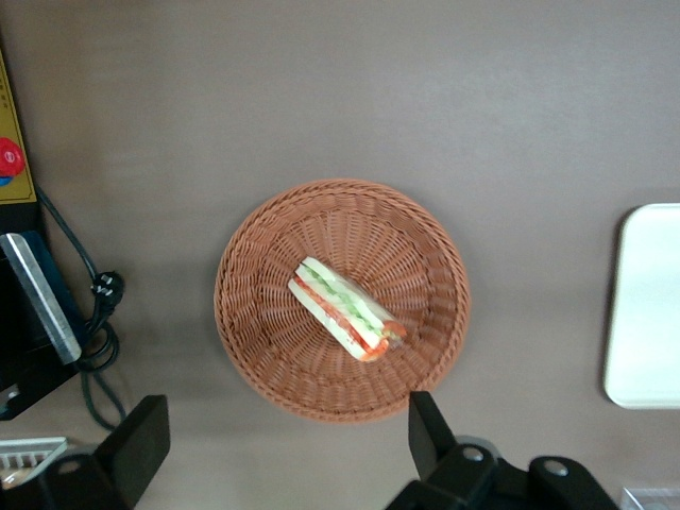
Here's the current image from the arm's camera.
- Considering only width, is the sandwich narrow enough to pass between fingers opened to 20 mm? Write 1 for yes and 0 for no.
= 0
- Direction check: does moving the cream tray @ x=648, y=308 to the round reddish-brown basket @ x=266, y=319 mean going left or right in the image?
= left
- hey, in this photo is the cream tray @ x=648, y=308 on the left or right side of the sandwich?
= right
